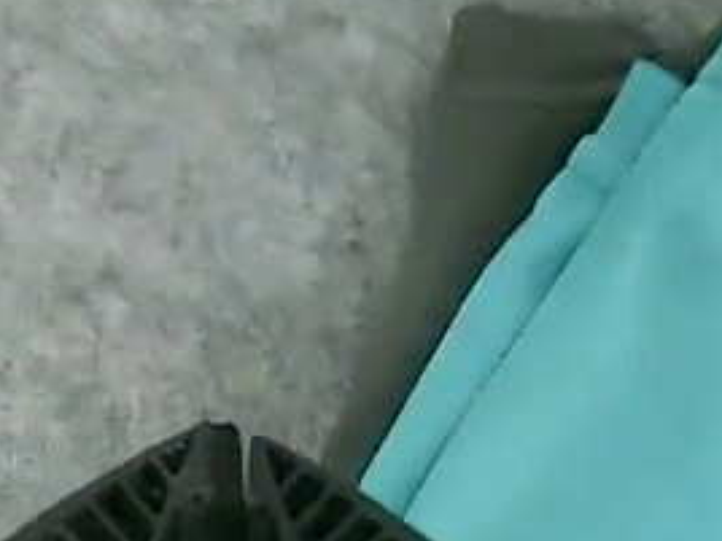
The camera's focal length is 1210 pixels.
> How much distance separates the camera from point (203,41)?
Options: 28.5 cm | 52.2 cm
28.5 cm
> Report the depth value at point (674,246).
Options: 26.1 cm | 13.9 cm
26.1 cm
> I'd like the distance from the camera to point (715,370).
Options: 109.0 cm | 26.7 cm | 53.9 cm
26.7 cm
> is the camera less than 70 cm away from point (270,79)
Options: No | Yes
Yes
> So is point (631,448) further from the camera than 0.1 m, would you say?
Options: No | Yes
Yes
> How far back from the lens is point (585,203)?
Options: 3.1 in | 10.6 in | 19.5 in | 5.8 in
10.6 in
